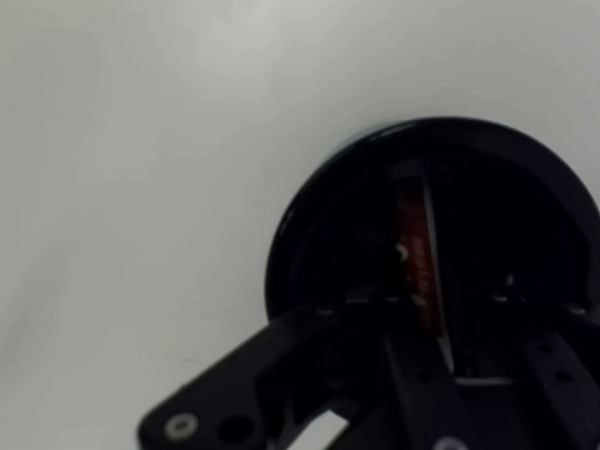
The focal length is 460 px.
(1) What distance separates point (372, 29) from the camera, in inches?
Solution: Approximately 8.0 inches.
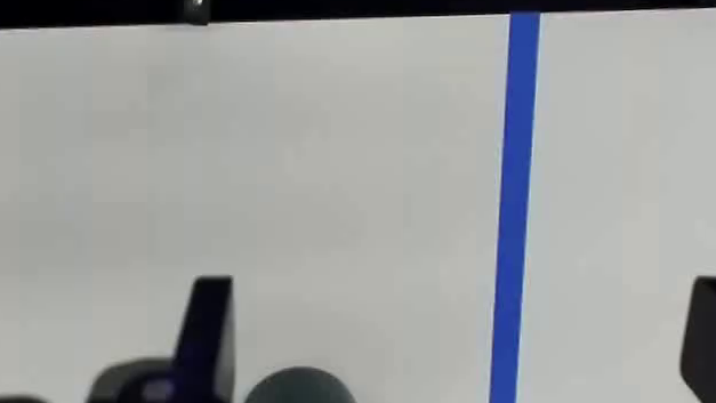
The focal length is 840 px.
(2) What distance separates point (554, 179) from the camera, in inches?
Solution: Approximately 26.1 inches.
